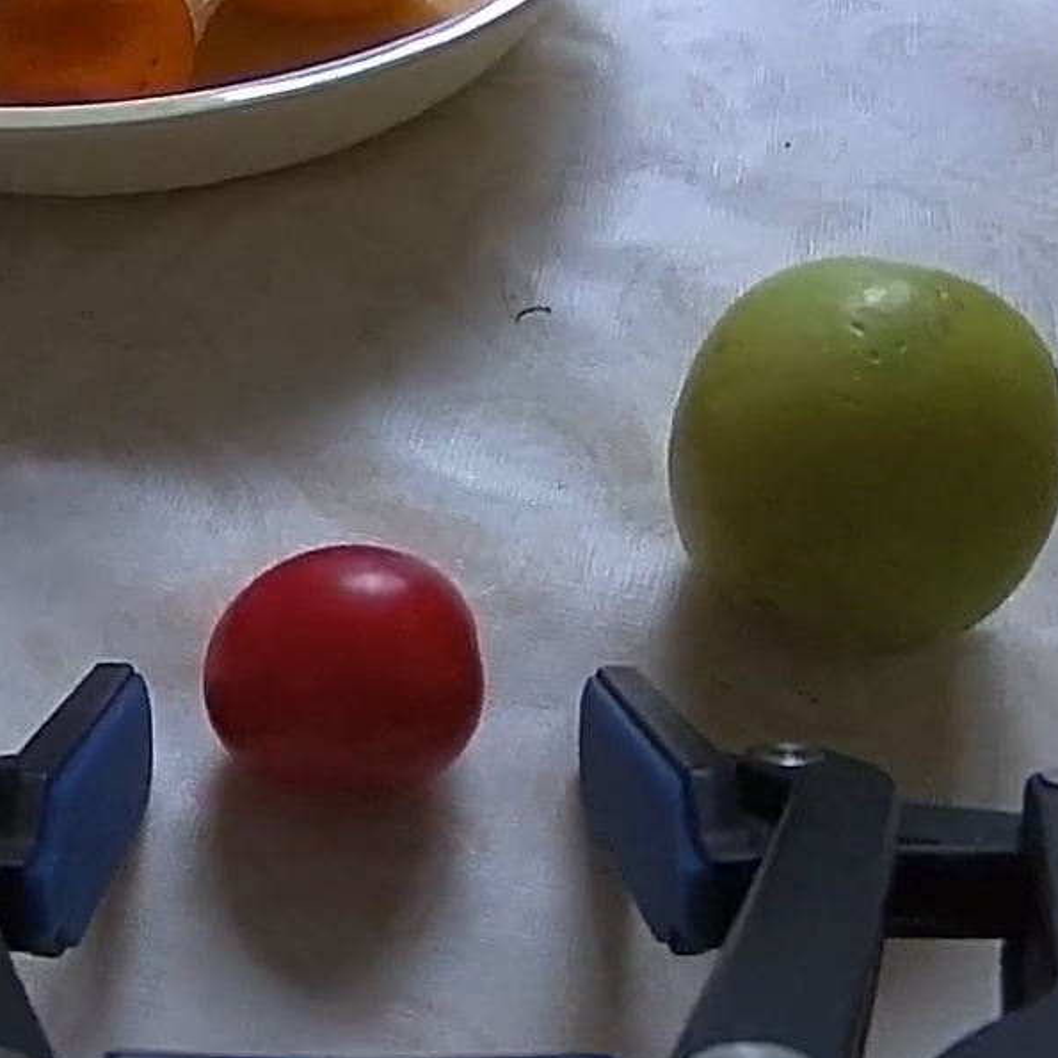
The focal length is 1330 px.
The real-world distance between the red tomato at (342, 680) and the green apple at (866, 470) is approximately 2.5 in.
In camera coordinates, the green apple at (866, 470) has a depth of 5.7 in.
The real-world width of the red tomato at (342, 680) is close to 1.3 in.
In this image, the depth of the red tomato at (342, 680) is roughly 5.6 in.
